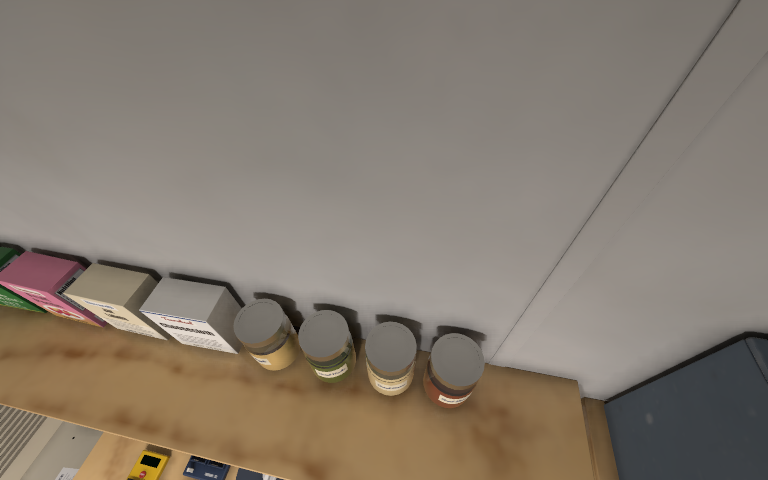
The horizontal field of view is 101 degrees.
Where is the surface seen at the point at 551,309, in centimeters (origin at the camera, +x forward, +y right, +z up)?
(38.3, 20.0, -8.3)

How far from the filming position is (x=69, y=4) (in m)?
0.22

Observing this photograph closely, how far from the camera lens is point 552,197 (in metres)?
0.26

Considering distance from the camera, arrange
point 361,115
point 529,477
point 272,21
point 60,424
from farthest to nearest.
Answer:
point 60,424, point 529,477, point 361,115, point 272,21

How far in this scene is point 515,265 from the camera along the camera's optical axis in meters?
0.34

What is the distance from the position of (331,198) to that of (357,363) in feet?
1.13

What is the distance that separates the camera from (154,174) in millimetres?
342

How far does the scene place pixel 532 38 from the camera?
0.598 ft

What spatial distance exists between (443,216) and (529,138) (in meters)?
0.10

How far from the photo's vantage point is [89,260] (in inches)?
21.91

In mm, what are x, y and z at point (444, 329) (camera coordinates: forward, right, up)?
(484, 92, -135)

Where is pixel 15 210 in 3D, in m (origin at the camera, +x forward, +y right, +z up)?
(0.470, -0.541, 0.043)

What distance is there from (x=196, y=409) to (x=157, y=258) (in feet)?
0.81

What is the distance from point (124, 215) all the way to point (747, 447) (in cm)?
75.1

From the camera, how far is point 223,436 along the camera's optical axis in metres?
0.48

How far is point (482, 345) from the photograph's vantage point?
50.0 cm

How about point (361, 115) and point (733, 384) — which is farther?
point (733, 384)

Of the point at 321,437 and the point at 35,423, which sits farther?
the point at 35,423

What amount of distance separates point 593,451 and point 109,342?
858 millimetres

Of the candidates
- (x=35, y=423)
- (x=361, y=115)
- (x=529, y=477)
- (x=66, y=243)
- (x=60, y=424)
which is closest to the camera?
(x=361, y=115)

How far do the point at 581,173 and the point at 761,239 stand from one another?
0.16 meters

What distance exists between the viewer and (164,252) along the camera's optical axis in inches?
18.75

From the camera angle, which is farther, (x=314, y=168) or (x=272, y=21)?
(x=314, y=168)
